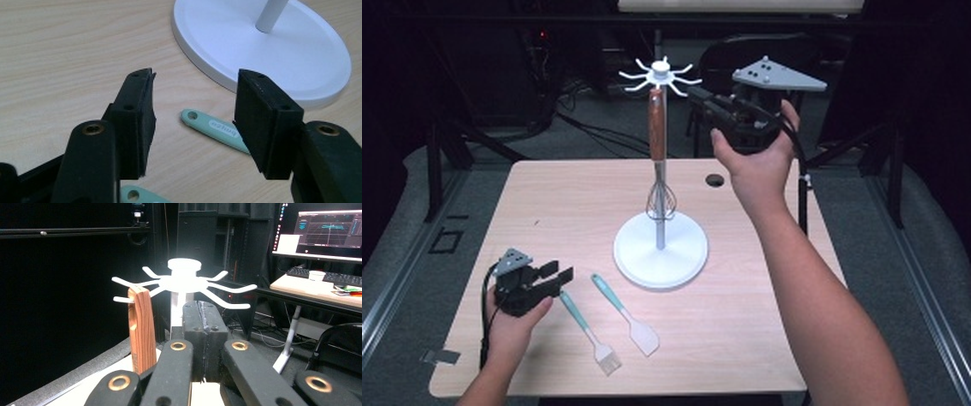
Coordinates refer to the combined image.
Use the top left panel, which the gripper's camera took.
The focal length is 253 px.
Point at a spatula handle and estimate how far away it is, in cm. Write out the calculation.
Pixel: (213, 128)
Edges: (212, 138), (221, 120)
Size in the image = √((221 - 212)² + (138 - 120)²) = 20 px
Actual size ≈ 1.5 cm
Distance from the camera = focal length · actual size / size in the image = 253 · 1.5 / 20 = 19.0 cm
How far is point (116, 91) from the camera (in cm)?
20.7
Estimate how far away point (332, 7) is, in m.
0.39
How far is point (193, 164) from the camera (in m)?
0.18
